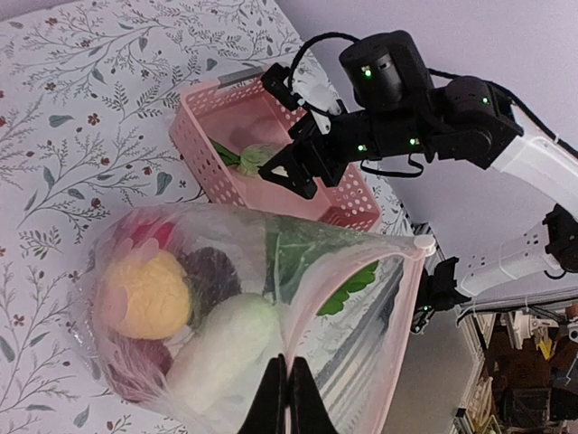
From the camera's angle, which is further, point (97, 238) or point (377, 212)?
point (377, 212)

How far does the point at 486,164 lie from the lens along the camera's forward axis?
254 millimetres

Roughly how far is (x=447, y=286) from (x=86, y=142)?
0.606 m

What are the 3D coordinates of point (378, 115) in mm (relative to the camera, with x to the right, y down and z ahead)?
(93, -98, 290)

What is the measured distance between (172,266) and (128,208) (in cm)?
16.1

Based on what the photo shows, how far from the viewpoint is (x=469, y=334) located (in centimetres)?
76.9

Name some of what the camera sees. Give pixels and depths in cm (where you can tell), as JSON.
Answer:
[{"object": "zipper", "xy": [406, 276]}, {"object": "bag", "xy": [135, 271], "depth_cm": 20.4}, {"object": "yellow ball", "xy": [144, 289], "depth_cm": 19.8}]

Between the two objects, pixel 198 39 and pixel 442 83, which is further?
pixel 442 83

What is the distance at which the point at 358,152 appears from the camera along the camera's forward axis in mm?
325

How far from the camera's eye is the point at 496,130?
225 millimetres

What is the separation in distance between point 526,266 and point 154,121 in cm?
57.5

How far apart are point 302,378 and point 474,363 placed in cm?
99.9

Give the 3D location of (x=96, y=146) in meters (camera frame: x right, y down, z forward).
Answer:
(-0.231, -0.082, 0.321)

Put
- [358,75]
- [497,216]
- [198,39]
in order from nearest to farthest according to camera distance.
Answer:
[358,75]
[198,39]
[497,216]

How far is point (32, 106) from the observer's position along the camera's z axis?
0.276 metres

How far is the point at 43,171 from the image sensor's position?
27.6 centimetres

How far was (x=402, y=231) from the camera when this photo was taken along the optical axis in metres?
0.655

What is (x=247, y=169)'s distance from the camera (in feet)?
1.389
